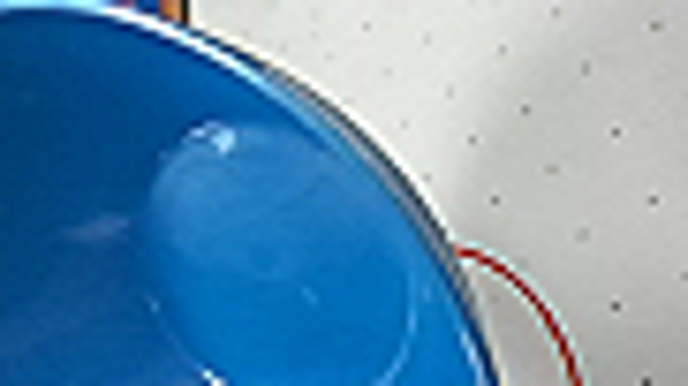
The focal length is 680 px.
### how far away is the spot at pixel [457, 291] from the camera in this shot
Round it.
~11 cm

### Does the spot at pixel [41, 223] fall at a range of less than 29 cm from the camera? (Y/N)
Y

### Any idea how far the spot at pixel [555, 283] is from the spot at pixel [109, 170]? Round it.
~15 cm

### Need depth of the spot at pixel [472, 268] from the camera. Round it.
~26 cm

